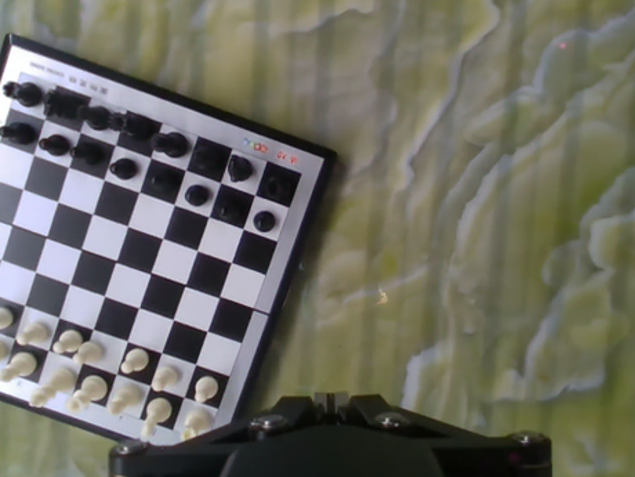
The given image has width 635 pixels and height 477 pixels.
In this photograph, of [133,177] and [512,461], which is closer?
[512,461]

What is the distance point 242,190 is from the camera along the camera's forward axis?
0.38m

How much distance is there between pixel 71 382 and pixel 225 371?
0.312ft

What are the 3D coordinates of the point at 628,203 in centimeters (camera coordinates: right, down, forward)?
(19.7, -2.2, 38.9)

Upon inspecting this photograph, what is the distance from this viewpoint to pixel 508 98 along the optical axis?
0.39m

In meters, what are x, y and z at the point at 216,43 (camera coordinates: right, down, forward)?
(-0.063, -0.121, 0.390)

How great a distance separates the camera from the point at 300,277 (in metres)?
0.40

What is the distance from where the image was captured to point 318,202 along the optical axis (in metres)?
0.38

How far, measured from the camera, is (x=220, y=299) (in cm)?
39.1

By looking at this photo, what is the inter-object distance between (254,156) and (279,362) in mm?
134

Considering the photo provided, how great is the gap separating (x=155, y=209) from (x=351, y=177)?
123 millimetres

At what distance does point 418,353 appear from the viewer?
40.4 centimetres

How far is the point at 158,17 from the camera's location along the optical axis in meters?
0.39

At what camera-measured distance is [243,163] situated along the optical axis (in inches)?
14.72

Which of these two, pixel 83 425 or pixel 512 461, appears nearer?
pixel 512 461

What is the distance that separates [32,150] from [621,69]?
1.196 feet

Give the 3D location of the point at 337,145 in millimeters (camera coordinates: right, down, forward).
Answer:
(13, -59, 393)

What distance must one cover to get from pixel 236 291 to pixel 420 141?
0.15 metres

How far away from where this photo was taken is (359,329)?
40.4cm

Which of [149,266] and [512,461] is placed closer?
[512,461]

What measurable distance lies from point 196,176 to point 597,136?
25.1 centimetres
